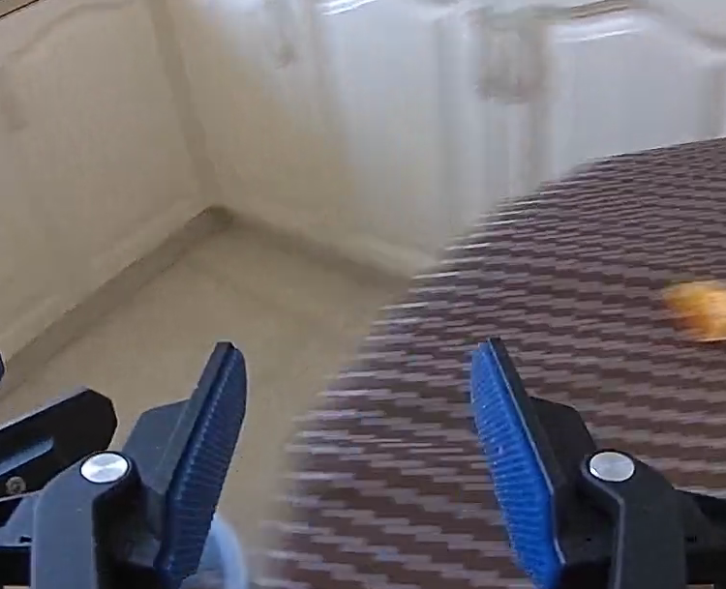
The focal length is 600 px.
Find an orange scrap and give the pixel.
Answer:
(715, 310)

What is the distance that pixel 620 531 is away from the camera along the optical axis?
0.067m

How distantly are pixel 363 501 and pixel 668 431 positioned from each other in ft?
0.393

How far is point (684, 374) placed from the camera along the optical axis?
227mm

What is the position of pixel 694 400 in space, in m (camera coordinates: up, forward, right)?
(-0.048, 0.217, 0.135)

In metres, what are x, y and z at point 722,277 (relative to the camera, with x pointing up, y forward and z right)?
(0.003, 0.262, 0.180)

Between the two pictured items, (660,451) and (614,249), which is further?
(614,249)

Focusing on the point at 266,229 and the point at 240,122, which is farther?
the point at 266,229

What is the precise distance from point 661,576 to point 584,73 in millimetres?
772

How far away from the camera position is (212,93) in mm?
1235

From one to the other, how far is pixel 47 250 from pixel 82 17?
0.499 meters

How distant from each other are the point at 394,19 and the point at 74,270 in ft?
2.907

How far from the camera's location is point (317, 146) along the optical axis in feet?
3.723

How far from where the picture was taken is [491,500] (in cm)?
20.3

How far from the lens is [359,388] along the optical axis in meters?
0.253

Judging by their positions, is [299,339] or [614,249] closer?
[614,249]

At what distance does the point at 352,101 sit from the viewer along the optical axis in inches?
39.41

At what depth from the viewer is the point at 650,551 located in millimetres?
62
